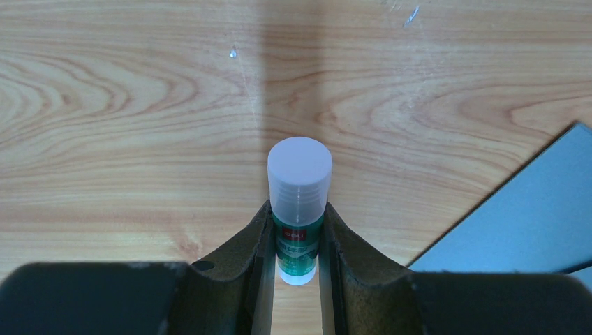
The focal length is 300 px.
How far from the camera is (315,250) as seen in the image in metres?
0.120

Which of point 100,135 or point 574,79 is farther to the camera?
point 100,135

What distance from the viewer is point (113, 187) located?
0.150 meters

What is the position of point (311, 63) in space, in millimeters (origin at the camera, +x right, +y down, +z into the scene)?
(4, -40, 112)

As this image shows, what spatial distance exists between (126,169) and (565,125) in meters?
0.193

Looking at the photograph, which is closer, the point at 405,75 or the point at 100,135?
the point at 405,75

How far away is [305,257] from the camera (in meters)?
0.118

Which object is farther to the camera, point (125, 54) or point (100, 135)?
point (100, 135)

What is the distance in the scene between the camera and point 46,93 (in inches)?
4.86

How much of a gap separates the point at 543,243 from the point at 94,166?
9.01 inches

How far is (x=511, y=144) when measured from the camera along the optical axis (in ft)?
0.417

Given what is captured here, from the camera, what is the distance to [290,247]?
0.114 m

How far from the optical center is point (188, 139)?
5.22 inches

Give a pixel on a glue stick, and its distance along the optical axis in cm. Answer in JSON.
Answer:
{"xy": [299, 199], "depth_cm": 9.0}

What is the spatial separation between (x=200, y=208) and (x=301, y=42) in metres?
0.096

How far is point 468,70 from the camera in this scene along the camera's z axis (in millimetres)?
111

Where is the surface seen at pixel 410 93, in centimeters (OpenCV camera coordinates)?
(4.2, -3.0, 11.7)

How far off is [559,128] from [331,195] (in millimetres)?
99
